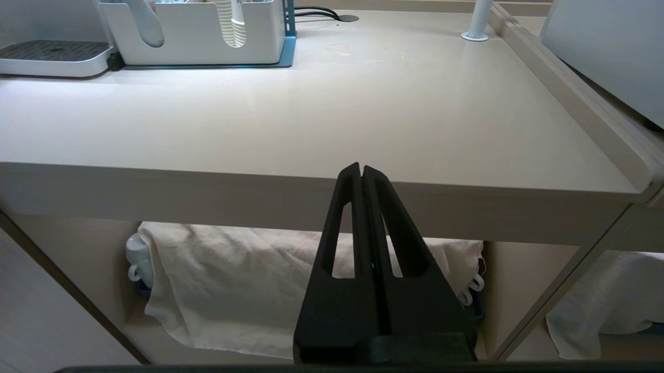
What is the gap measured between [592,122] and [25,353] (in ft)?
4.174

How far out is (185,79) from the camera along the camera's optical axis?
57.0 cm

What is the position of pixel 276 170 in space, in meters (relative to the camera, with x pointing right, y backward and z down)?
(-0.061, -0.389, -0.024)

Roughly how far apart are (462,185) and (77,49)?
0.672 m

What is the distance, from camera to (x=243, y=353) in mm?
737

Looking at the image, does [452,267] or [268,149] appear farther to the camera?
[452,267]

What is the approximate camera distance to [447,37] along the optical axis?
2.385 feet

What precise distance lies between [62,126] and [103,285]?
37.7 cm

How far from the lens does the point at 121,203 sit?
0.435 meters

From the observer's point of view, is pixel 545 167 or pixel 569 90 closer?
pixel 545 167

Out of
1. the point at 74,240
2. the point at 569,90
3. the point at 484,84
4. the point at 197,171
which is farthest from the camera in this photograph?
the point at 74,240

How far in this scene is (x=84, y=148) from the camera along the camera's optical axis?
0.422 meters

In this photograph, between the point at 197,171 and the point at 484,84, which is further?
the point at 484,84

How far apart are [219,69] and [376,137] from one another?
13.08 inches

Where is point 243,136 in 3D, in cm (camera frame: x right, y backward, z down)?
(-11.2, -44.0, -7.1)

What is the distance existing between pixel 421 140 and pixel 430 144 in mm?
14

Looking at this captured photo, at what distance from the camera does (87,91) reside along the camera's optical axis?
534mm

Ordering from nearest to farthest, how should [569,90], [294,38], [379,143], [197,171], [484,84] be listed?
[197,171] → [379,143] → [569,90] → [484,84] → [294,38]

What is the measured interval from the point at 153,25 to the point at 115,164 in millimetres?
293

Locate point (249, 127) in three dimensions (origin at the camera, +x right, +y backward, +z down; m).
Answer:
(-0.108, -0.458, -0.087)

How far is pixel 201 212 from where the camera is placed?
0.435m

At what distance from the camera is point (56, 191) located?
43.2 cm

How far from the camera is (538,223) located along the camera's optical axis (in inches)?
16.04
